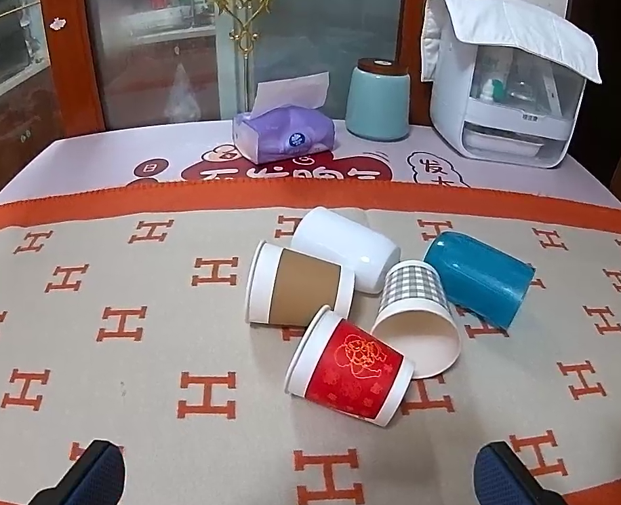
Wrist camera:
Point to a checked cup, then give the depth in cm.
(419, 312), 29.9 centimetres
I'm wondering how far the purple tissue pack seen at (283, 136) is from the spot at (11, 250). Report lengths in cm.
approx. 42.4 centimetres
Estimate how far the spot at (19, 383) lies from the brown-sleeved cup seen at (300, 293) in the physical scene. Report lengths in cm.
approx. 27.2 centimetres
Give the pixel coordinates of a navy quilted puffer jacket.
There isn't a navy quilted puffer jacket in this view.
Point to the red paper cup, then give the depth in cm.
(351, 373), 26.9 centimetres
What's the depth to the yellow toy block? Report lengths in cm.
I can't find the yellow toy block in this picture.
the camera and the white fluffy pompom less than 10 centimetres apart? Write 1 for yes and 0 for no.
The camera can't see the white fluffy pompom from here.
